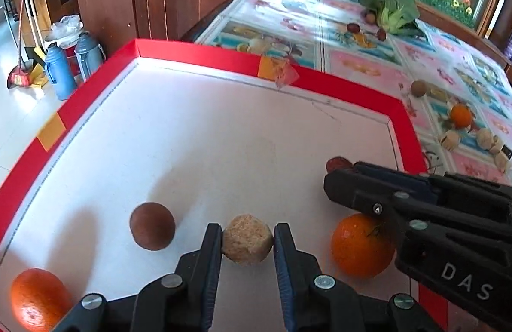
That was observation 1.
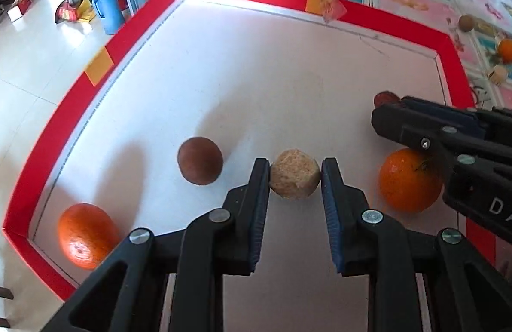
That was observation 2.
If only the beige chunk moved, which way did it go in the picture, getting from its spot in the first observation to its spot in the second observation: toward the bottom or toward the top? toward the top
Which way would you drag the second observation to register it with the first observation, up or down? down
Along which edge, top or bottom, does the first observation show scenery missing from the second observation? top
